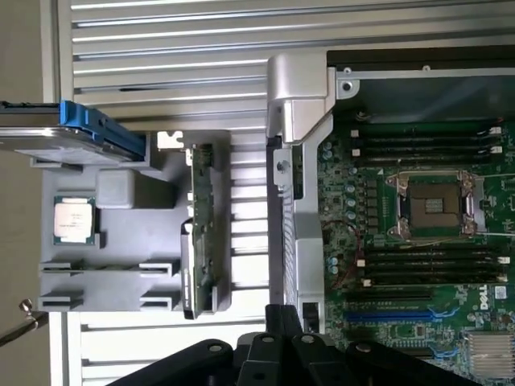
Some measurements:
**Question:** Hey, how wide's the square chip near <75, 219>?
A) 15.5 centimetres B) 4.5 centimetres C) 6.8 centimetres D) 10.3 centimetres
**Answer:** B)

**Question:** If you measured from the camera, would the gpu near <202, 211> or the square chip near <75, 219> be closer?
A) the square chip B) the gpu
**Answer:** B)

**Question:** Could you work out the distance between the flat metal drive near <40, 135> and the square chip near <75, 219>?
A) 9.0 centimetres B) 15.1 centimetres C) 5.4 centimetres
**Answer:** B)

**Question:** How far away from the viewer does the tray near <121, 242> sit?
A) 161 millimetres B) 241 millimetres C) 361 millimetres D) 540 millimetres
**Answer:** C)

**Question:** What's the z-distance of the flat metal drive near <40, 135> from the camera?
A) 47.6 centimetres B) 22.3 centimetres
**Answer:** B)

